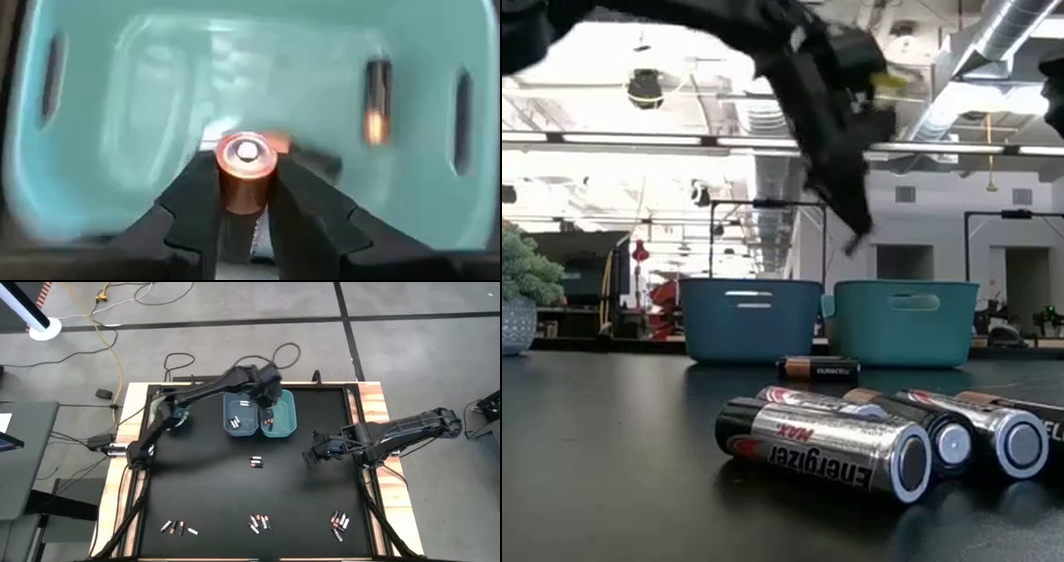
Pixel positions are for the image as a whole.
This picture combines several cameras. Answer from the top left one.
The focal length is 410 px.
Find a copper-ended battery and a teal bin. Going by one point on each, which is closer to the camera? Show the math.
Copper-ended battery: pixel (244, 161), depth ~ 9.3 cm
Teal bin: pixel (114, 23), depth ~ 23.9 cm
Comparison: 9.3 < 23.9
Closer to the camera: copper-ended battery
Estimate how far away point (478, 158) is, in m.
0.180
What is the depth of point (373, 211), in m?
0.240
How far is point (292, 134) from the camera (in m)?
0.250
